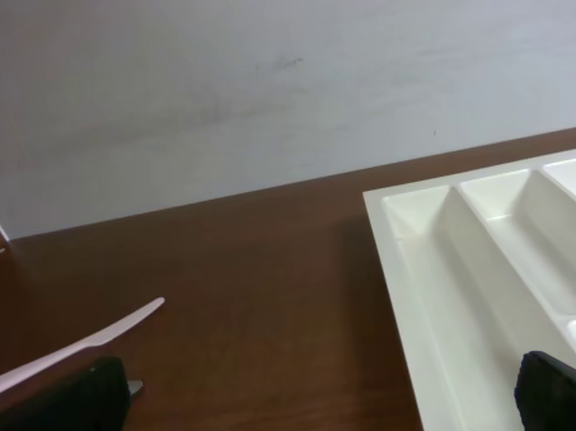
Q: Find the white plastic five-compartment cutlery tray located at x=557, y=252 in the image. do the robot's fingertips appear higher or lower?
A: lower
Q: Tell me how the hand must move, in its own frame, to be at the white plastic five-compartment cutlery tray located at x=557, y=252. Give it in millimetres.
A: right 206, down 106 and forward 249
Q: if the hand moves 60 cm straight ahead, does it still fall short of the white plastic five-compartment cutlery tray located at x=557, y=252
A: no
